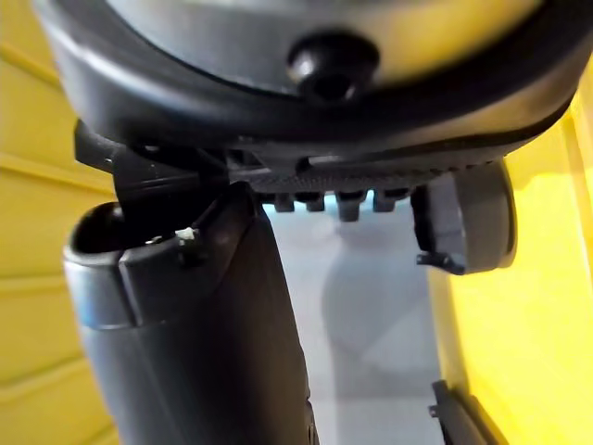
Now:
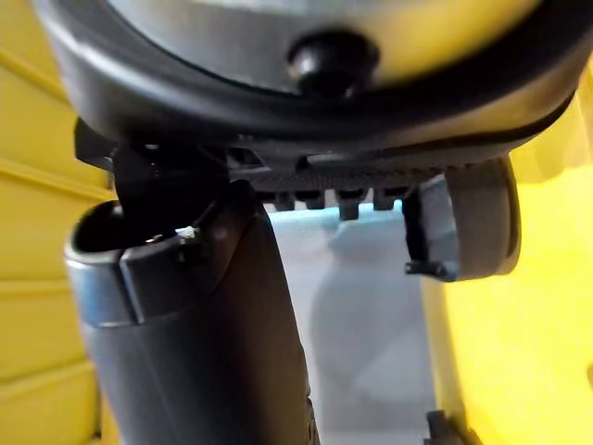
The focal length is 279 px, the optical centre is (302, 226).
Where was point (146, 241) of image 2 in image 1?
on the gripper
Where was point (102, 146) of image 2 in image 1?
on the gripper
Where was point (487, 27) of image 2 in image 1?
on the gripper
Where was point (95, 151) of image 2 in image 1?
on the gripper
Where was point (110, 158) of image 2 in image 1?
on the gripper
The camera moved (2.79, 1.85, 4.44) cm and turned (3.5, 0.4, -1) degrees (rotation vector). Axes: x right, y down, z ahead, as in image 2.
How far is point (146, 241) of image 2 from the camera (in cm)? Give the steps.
Match in image 1: it moves with the camera, so can't triangulate
Estimated depth ≈ 6.8 cm
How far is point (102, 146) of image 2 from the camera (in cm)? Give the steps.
Match in image 1: it moves with the camera, so can't triangulate
Estimated depth ≈ 7.0 cm
